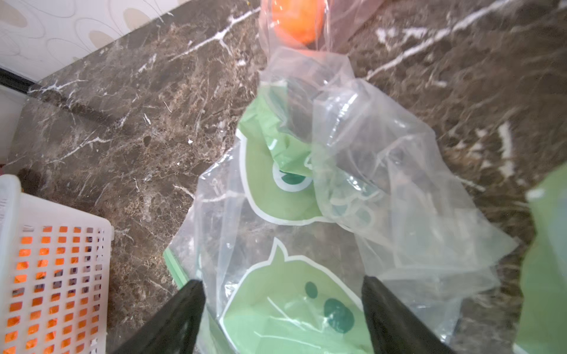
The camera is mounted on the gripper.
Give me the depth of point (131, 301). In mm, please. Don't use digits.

Two hundred forty-one millimetres

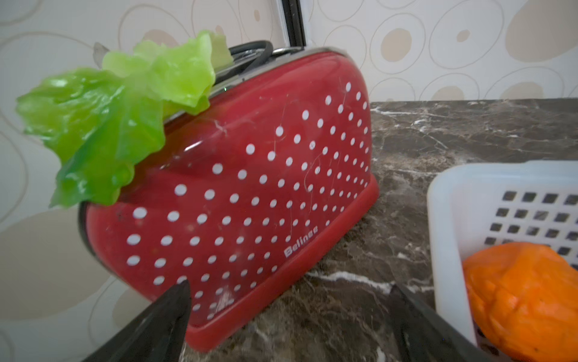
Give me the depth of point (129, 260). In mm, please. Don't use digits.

One hundred eighteen millimetres

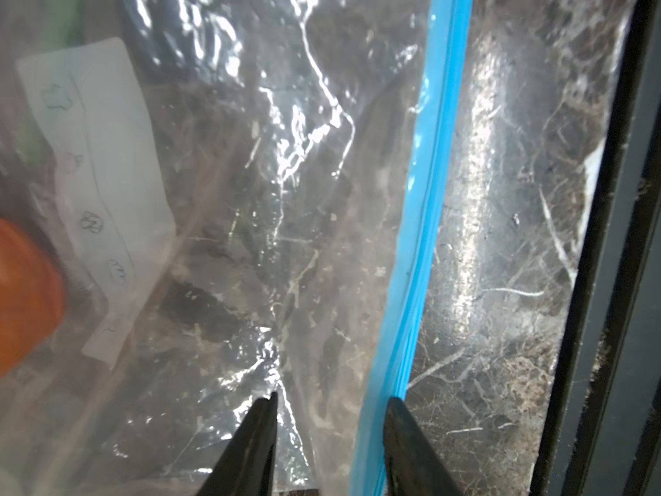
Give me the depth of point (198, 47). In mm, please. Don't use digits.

One hundred twenty-one millimetres

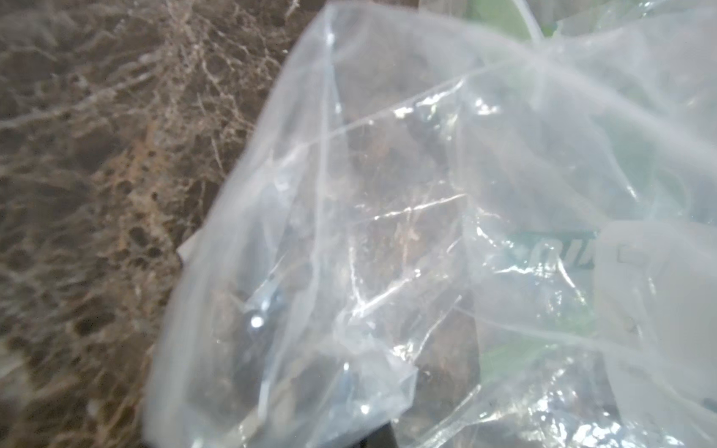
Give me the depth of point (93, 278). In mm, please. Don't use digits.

Seventy-four millimetres

